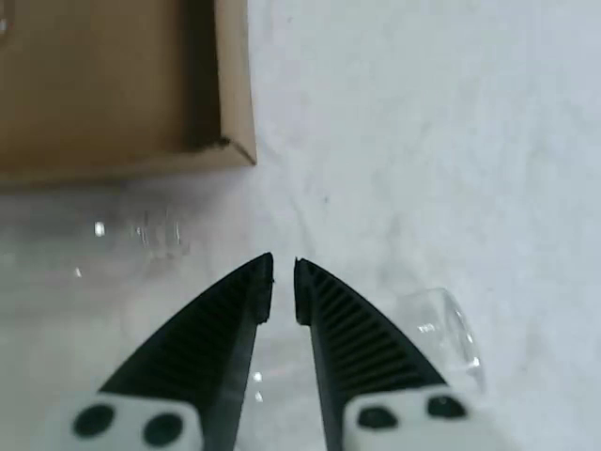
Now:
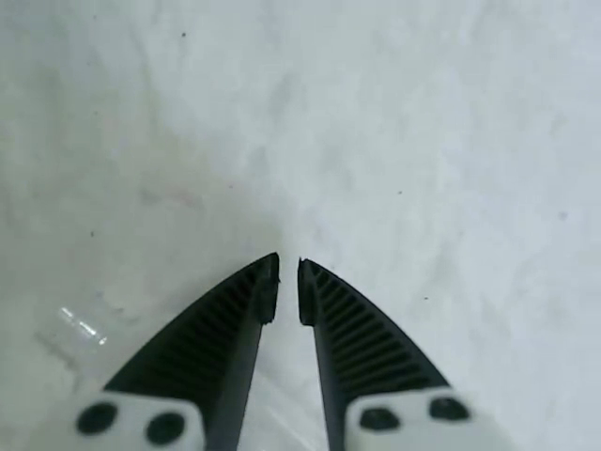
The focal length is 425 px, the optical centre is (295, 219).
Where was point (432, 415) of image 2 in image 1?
on the gripper
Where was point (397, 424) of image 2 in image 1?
on the gripper
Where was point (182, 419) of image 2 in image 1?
on the gripper
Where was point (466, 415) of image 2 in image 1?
on the gripper
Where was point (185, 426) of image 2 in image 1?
on the gripper
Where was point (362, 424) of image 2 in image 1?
on the gripper
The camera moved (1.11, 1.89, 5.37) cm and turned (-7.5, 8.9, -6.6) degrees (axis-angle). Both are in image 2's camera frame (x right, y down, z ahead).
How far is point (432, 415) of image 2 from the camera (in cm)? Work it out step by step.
Same point in image 1: it moves with the camera, so can't triangulate
Estimated depth ≈ 7.6 cm
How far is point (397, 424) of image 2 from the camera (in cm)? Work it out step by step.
Same point in image 1: it moves with the camera, so can't triangulate
Estimated depth ≈ 7.4 cm
